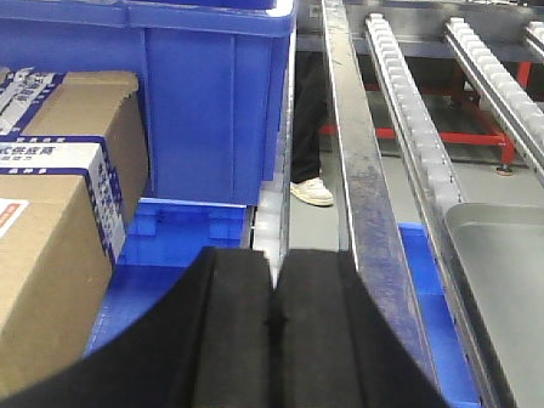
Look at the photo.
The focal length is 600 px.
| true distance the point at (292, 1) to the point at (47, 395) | 41 cm. |
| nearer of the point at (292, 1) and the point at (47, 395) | The point at (47, 395). |
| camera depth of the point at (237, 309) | 10 cm. |
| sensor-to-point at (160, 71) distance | 43 cm. |
